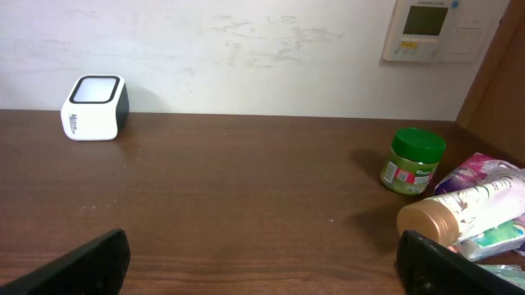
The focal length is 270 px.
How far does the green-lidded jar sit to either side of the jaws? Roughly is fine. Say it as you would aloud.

right by eight inches

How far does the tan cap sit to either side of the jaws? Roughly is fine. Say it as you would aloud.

right by six inches

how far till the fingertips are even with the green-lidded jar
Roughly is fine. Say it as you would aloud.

ten inches

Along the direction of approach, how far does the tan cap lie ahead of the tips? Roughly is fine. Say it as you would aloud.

five inches

